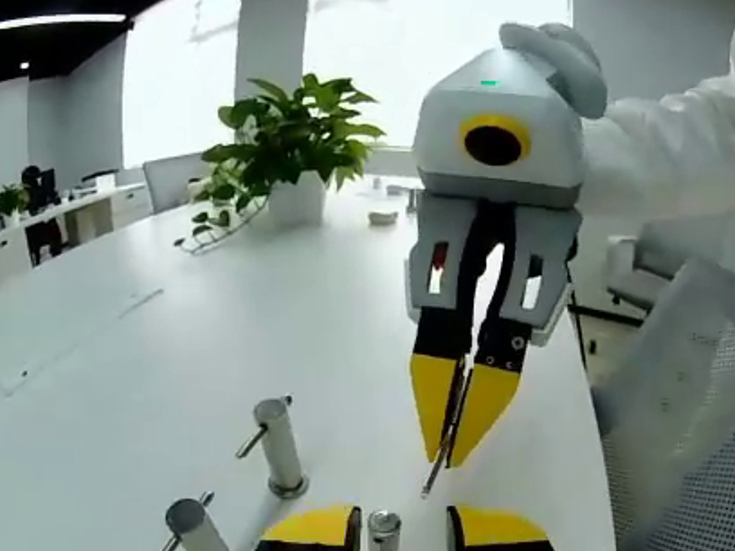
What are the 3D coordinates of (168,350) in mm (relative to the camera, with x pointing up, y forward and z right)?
(-72, 366, -217)

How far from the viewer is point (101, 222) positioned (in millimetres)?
2776

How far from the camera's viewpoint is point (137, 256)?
71.1cm

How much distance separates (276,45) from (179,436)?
2.99 metres

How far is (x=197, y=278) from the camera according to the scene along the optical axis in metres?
0.57

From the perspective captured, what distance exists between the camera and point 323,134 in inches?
32.39

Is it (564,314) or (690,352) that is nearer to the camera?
(690,352)

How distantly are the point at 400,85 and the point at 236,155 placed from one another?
1.97m

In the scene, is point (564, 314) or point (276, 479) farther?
point (564, 314)

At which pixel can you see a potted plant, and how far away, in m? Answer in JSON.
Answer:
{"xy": [285, 137], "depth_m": 0.785}

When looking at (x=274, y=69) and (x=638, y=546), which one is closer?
(x=638, y=546)

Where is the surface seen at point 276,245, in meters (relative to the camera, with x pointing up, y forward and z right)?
(0.061, 0.723, -0.175)

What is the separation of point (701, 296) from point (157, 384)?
48.2 centimetres

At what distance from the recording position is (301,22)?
2.36m

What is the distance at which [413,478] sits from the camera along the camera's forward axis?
0.22 meters

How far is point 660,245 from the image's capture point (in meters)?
1.60

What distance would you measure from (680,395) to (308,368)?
12.82 inches

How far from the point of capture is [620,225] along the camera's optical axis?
197.6cm
